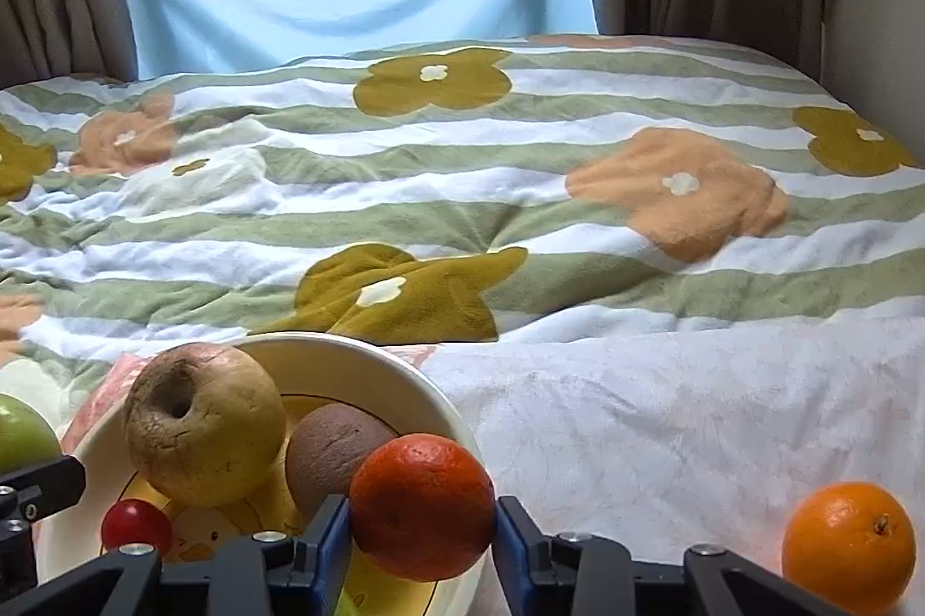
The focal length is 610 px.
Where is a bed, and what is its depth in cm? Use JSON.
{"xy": [574, 190], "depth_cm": 72.8}
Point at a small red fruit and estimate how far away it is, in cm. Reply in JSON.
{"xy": [136, 525], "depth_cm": 24.0}
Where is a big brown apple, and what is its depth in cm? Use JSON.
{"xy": [203, 423], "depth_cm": 23.0}
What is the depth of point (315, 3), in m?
1.259
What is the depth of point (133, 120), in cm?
103.3
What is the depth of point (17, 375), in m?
0.626
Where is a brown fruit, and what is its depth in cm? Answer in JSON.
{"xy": [332, 456], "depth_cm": 23.8}
